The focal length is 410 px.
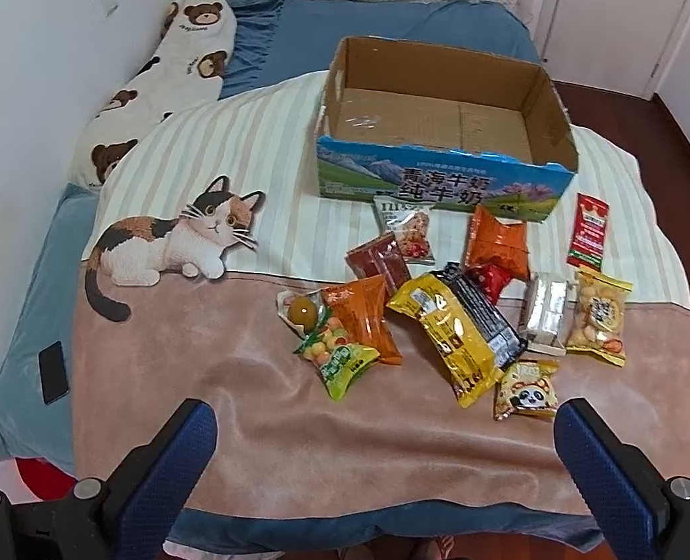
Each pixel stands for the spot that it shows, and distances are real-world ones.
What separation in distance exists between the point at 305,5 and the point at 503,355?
65.68 inches

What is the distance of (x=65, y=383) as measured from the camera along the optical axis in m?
0.57

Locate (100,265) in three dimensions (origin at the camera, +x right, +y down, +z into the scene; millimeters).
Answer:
(-344, -20, 501)

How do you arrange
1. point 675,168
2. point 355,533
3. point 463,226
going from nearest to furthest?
1. point 355,533
2. point 463,226
3. point 675,168

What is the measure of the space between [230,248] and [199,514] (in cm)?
30.8

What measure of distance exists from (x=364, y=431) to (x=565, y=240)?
346 mm

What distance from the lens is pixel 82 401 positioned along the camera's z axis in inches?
18.20

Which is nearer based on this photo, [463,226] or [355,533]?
[355,533]

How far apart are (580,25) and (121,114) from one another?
2023 millimetres

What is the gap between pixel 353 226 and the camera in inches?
19.65

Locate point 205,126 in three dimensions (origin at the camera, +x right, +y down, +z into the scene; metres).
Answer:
(-0.228, -0.242, 0.597)

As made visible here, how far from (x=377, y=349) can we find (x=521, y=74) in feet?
1.39

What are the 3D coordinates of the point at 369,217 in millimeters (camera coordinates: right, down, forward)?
(29, -77, 503)

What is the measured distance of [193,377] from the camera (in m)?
0.44

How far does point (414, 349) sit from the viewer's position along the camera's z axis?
0.44 meters

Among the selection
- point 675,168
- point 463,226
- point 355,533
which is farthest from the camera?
point 675,168

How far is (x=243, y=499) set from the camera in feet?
1.18

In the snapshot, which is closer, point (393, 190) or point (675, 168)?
point (393, 190)

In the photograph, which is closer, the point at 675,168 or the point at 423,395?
the point at 423,395

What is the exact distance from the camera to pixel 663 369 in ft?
1.26

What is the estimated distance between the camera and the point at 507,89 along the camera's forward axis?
1.674 feet

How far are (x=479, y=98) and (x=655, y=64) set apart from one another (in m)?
2.07

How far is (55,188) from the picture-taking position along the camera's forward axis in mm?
745
